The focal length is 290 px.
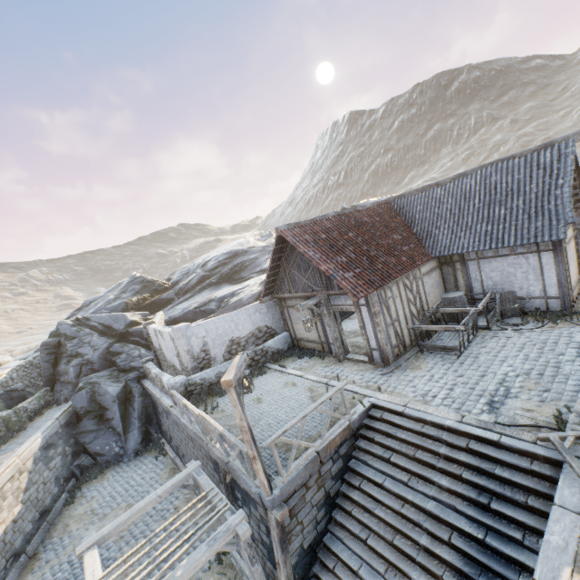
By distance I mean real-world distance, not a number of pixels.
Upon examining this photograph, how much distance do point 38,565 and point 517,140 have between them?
8335 cm

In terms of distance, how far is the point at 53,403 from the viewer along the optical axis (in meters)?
17.9

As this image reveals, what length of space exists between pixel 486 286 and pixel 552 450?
26.1 feet

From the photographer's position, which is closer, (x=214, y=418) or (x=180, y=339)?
(x=214, y=418)

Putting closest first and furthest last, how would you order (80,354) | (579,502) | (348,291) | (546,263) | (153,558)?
(579,502) < (153,558) < (348,291) < (546,263) < (80,354)

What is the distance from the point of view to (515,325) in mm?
10734

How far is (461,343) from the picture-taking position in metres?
10.4

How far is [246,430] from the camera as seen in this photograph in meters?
6.33

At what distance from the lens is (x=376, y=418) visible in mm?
8547

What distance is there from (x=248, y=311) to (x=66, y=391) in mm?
13107

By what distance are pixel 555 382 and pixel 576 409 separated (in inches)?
42.3

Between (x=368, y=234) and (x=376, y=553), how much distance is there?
415 inches

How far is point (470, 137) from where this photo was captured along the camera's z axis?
76.3 m

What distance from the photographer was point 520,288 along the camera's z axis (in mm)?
11336

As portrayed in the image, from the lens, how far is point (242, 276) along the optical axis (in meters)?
26.5

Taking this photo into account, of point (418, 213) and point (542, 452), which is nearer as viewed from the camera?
point (542, 452)

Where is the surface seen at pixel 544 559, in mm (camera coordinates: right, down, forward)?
(3667, 3889, 4184)

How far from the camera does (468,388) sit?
8211 mm

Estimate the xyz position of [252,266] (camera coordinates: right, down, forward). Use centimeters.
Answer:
(-355, -218, 2741)

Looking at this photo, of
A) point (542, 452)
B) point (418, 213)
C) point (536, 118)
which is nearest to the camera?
point (542, 452)

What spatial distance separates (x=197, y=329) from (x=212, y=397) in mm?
3043

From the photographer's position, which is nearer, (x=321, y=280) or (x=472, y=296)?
(x=321, y=280)

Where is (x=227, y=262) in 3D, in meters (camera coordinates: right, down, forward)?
(-6.19, -2.72, 28.52)
